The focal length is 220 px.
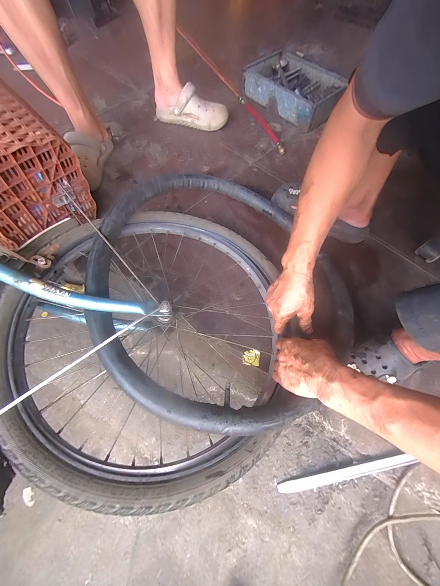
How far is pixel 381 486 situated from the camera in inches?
15.65

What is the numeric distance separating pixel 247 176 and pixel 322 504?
788 millimetres

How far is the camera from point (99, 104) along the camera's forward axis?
80.3 centimetres

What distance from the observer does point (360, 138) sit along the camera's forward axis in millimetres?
271

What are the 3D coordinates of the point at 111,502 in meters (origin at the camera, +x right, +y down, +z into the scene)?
(-0.132, 0.255, 0.262)

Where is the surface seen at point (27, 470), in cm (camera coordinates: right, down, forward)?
(-23.3, 21.4, 26.0)

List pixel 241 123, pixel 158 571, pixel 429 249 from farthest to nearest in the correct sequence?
pixel 241 123 → pixel 429 249 → pixel 158 571

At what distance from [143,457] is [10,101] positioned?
0.705 m

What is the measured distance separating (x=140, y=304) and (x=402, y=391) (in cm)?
35.6

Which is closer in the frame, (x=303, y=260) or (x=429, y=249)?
(x=303, y=260)

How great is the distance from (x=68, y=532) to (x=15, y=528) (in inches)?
3.86

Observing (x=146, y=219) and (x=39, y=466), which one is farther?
(x=146, y=219)

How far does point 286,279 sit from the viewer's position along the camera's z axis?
372 mm

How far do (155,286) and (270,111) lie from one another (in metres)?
0.743

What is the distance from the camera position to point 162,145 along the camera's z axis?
0.714m

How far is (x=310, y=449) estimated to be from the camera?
0.392 meters

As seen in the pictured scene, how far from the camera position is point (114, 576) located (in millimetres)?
370

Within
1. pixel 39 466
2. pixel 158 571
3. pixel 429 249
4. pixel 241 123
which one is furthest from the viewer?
pixel 241 123

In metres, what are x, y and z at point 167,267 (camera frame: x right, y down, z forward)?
(-0.126, -0.062, 0.522)

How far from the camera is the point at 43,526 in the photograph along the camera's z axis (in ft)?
1.315

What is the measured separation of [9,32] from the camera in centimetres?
45.4

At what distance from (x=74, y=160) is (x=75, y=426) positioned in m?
0.556
